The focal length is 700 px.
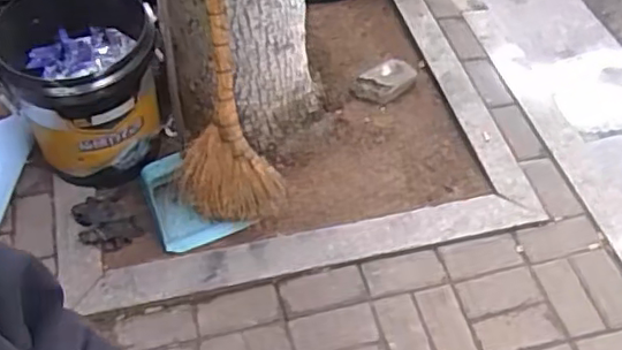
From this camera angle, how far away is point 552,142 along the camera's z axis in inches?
78.98

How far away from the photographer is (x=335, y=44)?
2.252 metres

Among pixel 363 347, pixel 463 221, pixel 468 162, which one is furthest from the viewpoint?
pixel 468 162

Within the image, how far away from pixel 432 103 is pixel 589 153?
0.461 meters

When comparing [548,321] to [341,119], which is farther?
[341,119]

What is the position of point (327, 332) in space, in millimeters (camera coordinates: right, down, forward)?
(37, 353, 1592)

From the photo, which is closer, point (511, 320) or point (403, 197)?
point (511, 320)

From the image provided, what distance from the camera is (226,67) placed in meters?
1.540

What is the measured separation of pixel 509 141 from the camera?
6.512 feet

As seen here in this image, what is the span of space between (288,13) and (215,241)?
22.75 inches

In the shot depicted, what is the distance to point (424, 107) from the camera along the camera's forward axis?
2065 mm

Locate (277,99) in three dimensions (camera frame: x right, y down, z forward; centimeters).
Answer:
(-8.8, -19.4, 179.3)

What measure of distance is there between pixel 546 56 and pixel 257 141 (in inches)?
41.96

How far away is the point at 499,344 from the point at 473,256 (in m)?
0.223

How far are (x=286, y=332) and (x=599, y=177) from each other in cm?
98.4

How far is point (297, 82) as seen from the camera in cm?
182.6

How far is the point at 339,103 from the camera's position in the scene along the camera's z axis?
6.706ft

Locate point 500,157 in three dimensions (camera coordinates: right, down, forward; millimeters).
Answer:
(519, -50, 1956)

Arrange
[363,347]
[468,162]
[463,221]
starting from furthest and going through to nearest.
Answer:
1. [468,162]
2. [463,221]
3. [363,347]

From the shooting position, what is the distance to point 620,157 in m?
2.065

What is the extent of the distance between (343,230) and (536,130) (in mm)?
682

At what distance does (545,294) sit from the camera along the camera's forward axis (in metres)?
1.690

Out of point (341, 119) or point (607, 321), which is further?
point (341, 119)
